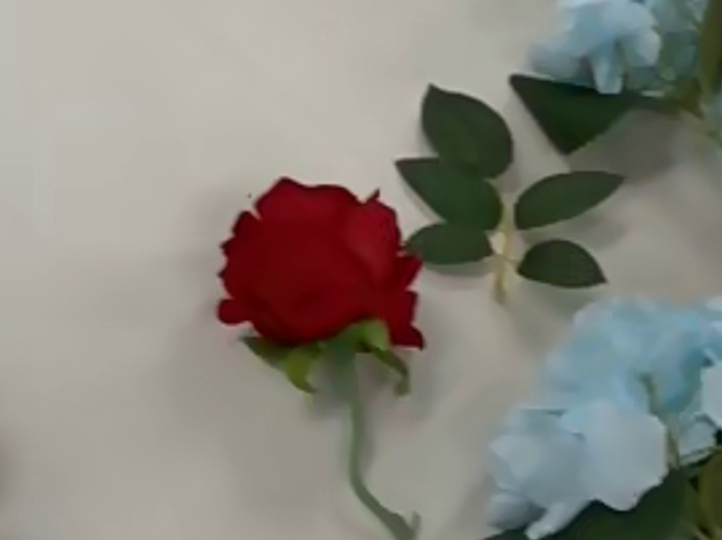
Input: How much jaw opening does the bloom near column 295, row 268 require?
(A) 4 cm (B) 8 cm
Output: (B) 8 cm
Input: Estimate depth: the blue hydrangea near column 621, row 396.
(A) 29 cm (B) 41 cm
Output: (B) 41 cm
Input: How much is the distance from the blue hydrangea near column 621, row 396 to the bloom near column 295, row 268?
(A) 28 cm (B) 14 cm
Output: (B) 14 cm
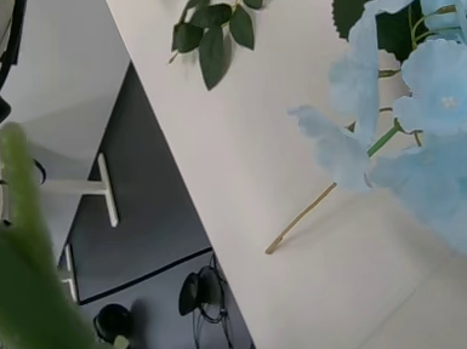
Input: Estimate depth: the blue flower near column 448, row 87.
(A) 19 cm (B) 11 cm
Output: (A) 19 cm
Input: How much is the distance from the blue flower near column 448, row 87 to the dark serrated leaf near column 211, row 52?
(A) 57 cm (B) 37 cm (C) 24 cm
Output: (B) 37 cm
